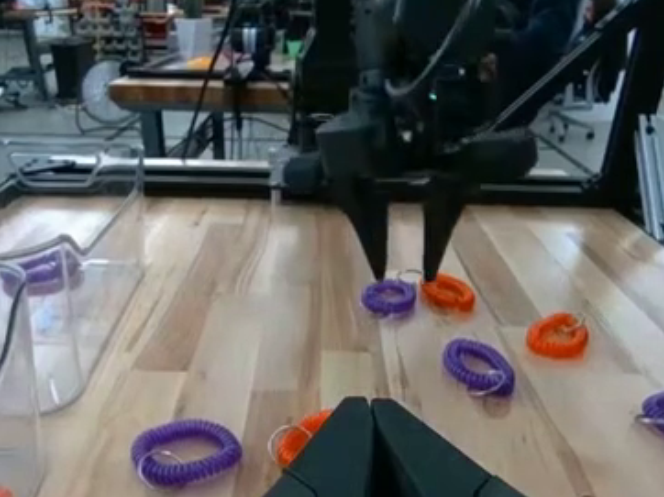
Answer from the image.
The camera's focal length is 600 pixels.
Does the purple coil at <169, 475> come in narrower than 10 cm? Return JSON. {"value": true}
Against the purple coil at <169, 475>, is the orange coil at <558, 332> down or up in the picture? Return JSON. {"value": "up"}
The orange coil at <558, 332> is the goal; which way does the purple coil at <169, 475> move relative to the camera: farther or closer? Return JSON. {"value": "farther"}
